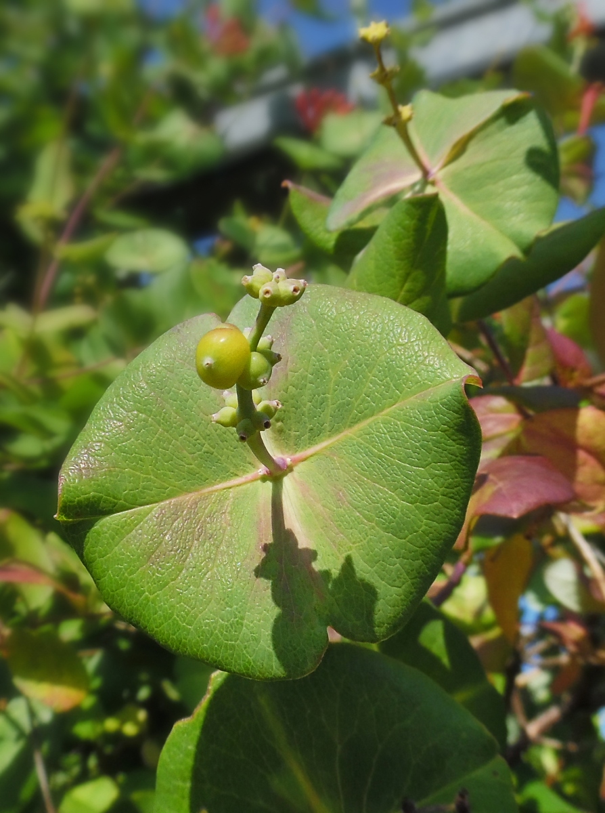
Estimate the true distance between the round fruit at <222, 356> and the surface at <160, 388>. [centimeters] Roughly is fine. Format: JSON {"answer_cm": 3}
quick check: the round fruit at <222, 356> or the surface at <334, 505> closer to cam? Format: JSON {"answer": "round fruit at <222, 356>"}
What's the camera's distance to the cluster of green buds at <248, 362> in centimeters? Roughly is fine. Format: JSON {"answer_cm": 14}
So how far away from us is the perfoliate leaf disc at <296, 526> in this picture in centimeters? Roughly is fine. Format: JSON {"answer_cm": 17}
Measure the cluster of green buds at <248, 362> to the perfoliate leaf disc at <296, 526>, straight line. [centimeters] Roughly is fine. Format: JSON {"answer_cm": 3}
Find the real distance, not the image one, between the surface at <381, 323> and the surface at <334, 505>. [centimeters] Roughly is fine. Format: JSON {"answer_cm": 3}
